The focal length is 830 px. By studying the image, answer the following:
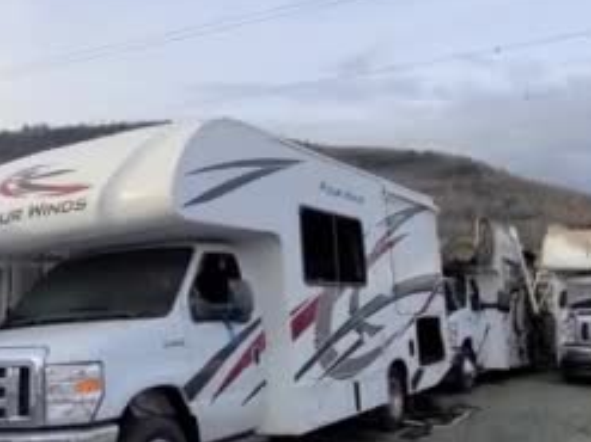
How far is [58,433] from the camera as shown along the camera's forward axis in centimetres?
559

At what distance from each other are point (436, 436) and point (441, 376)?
2.48 metres

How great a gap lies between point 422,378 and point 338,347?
120 inches

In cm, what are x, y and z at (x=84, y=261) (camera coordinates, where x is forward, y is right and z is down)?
(764, -195, 38)

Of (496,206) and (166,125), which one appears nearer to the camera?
(166,125)

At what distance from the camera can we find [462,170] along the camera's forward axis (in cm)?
7980

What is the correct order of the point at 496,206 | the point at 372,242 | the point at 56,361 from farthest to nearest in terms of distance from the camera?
the point at 496,206 > the point at 372,242 > the point at 56,361

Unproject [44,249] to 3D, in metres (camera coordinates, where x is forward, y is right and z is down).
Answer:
(7.62, -2.33, 0.27)

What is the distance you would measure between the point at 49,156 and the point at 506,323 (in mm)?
11692

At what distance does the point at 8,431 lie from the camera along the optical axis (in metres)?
5.66

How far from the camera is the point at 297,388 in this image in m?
7.94

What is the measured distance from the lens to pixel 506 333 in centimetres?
1723

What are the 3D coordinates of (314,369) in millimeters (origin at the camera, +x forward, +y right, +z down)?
(8305, 188, 1482)

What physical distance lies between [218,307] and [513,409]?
6534 mm

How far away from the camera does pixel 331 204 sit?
919cm

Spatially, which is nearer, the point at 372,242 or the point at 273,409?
the point at 273,409

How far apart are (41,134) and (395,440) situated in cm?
6779

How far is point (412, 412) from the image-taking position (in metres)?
11.8

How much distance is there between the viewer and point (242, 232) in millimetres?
7629

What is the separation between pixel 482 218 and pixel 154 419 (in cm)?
1263

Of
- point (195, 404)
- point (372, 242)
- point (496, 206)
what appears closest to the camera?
point (195, 404)

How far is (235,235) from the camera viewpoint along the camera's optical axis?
768 centimetres

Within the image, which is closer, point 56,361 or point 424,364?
point 56,361
